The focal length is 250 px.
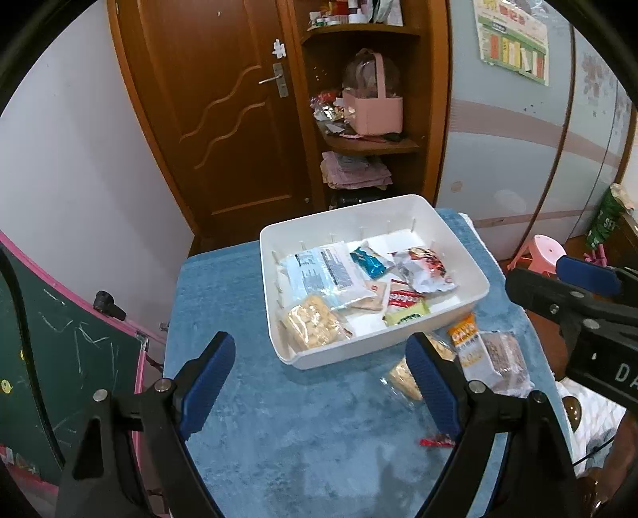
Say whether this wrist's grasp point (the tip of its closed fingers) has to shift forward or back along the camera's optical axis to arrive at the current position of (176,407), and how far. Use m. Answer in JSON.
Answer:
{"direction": "back", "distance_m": 0.069}

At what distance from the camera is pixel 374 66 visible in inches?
22.44

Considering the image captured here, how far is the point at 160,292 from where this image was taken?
1.092 metres

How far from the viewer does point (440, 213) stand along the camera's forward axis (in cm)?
52.1

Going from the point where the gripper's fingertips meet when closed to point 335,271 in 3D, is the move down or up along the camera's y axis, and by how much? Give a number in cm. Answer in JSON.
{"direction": "up", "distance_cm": 3.1}

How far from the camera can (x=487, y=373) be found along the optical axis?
9.41 inches

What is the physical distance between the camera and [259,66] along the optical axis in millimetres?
853

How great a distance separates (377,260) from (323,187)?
43.38 inches

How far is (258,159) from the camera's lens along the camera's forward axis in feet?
4.125

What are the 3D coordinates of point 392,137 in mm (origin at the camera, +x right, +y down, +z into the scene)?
(264, -465, 745)

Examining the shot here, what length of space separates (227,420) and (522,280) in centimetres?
38.4

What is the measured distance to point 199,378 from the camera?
7.5 cm

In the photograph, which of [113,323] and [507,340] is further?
[113,323]

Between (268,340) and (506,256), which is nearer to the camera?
(268,340)

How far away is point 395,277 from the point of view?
0.428 m

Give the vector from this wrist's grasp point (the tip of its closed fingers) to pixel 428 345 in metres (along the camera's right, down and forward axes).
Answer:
(0.049, -0.001, -0.035)

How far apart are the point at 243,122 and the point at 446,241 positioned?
3.834 ft

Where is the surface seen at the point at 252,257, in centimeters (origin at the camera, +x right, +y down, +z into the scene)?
(-13.6, -2.5, 50.2)

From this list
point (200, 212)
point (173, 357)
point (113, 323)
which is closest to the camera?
point (173, 357)

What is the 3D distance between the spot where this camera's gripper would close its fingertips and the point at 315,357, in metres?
0.181

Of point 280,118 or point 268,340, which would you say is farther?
point 280,118

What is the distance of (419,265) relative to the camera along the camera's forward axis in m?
0.372

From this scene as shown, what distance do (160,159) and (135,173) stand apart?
0.785 ft

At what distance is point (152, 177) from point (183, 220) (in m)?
0.401

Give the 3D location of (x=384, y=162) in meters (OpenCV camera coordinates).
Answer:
(0.316, -0.502, 1.045)

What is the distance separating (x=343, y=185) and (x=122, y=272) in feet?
3.419

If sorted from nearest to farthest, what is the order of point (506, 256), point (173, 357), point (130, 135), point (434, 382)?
point (434, 382), point (173, 357), point (130, 135), point (506, 256)
